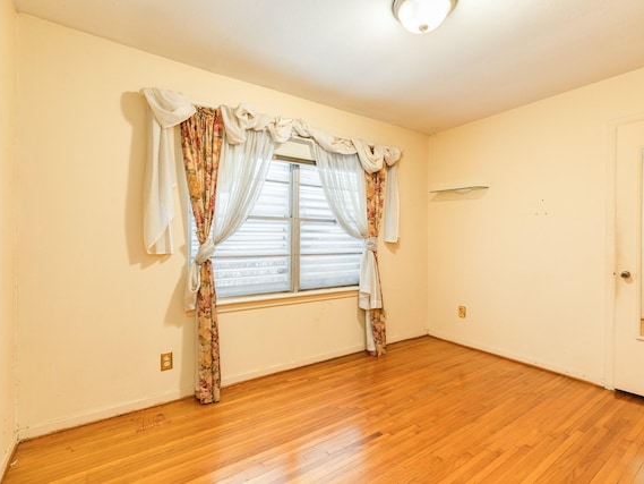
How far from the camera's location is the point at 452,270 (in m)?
3.76

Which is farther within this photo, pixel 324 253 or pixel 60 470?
pixel 324 253

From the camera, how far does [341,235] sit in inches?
134

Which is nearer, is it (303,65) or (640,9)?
(640,9)

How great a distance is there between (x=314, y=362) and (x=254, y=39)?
2.63 metres

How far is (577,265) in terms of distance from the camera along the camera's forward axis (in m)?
2.72

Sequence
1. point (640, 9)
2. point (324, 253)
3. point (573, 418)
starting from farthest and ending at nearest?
point (324, 253)
point (573, 418)
point (640, 9)

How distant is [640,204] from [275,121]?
2858mm

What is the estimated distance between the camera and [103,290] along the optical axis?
7.26 ft

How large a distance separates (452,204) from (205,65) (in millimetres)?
2800

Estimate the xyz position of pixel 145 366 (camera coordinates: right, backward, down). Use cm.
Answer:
(-120, -235, 85)

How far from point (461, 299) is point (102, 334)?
3.31 m

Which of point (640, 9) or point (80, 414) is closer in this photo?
point (640, 9)

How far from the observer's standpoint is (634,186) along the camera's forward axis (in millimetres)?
2386

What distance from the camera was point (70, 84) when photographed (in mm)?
2114

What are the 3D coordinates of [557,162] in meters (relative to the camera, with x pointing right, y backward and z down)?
(2.08, -2.85, -0.70)

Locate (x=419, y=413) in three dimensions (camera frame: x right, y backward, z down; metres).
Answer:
(0.66, -2.23, 1.15)

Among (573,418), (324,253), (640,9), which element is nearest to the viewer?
(640,9)

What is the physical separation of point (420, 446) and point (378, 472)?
35 centimetres

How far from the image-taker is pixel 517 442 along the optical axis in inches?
74.3

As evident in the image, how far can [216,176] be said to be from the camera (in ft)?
8.26

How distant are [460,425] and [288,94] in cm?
285

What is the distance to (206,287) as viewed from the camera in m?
2.45
